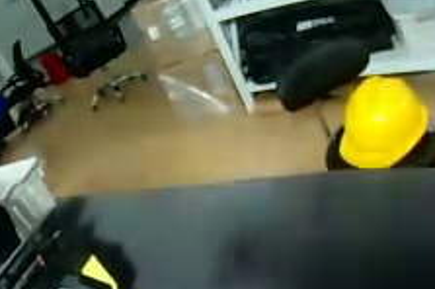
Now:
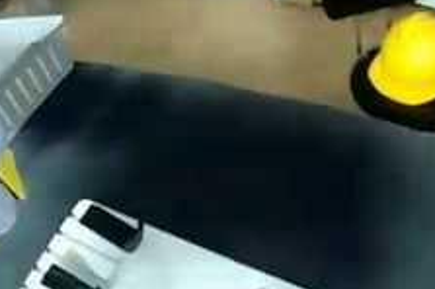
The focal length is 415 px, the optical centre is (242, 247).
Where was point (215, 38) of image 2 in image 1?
[203, 163]
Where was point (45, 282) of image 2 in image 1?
out of view
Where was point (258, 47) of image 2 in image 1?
[244, 162]
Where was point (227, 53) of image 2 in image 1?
[217, 175]
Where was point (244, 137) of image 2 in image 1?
[198, 223]
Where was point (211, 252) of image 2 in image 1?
out of view
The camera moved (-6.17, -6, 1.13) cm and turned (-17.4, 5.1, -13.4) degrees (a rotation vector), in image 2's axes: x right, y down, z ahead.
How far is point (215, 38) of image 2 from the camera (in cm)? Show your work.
Match in image 1: (203, 163)
Lens distortion: too large to triangulate
Depth ≈ 168.8 cm
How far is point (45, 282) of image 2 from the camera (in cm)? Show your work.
Match in image 1: out of view, so can't triangulate
Depth ≈ 30.5 cm
